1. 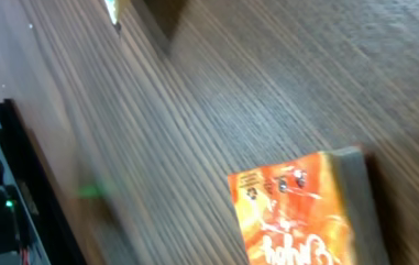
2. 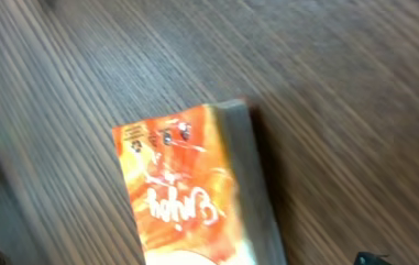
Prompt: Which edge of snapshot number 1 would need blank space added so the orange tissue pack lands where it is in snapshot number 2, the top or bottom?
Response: Bottom

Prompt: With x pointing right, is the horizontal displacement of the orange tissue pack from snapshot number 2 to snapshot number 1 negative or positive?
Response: Positive

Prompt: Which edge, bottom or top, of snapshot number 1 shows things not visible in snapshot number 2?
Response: Top

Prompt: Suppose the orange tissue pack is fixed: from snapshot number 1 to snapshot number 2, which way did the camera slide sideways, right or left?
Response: Right

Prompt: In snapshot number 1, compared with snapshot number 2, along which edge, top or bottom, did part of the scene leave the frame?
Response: Bottom

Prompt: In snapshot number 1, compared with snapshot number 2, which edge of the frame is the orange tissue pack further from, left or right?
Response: Left

